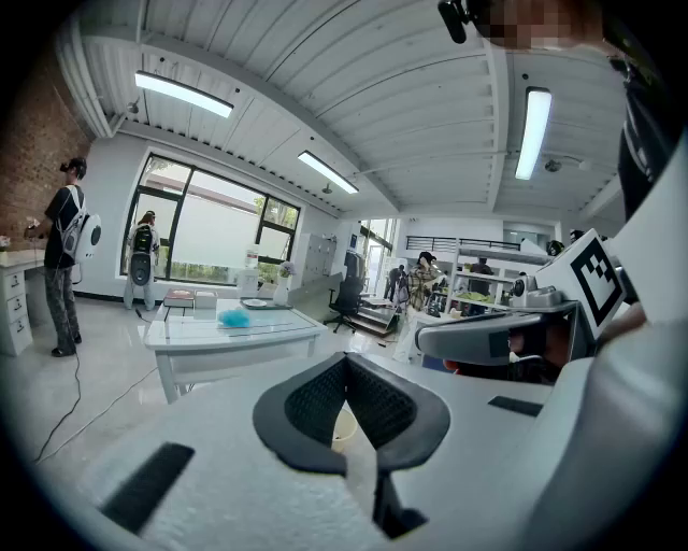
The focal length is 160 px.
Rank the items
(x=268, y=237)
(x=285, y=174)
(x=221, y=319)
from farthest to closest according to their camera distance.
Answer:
(x=268, y=237) → (x=285, y=174) → (x=221, y=319)

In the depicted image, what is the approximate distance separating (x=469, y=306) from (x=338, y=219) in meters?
4.06

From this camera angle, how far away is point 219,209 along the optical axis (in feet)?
8.90

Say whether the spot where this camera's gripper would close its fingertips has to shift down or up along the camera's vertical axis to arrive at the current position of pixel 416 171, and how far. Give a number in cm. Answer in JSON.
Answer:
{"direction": "up", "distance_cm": 168.1}

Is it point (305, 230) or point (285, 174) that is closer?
point (285, 174)

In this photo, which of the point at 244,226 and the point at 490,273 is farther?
the point at 244,226

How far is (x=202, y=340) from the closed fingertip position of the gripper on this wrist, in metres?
0.64

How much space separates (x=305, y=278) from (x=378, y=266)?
137.64 inches

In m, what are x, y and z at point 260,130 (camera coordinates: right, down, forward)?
(-1.209, -2.055, 1.759)

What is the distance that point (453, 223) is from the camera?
7.03 m

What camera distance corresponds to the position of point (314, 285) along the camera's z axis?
3.78 meters

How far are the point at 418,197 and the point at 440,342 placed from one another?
3.66 m

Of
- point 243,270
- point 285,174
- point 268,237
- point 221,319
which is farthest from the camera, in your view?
point 268,237

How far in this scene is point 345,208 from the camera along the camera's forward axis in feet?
14.70

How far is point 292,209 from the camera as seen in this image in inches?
156.93

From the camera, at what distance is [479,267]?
239.1 cm

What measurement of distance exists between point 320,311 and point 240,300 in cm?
241.6

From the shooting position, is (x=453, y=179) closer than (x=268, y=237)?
Yes

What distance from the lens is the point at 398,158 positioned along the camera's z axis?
6.803 ft

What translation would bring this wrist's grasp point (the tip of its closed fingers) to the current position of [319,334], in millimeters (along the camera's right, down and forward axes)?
(-138, 280, 723)

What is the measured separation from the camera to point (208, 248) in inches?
104.95

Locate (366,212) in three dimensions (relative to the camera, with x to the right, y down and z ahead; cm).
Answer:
(59.1, -159.9, 419.0)

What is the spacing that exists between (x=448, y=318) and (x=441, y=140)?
2.27 meters

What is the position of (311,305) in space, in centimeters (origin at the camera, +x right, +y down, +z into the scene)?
(-69.7, 70.3, 337.2)

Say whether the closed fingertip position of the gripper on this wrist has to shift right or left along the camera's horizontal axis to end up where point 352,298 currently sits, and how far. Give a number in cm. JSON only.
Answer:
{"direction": "right", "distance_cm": 16.1}

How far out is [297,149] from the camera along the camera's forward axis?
2192 millimetres

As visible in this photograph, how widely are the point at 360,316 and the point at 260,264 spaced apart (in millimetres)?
2659
